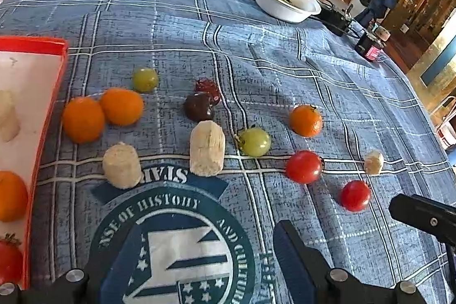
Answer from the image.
When passing the small red tomato at (305, 164) over to the pale banana chunk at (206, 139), does the object travel leftward in the photo? yes
If the image were mirrored left-to-right, which side would the small red tomato at (305, 164) be on relative to the pale banana chunk, right or left? left
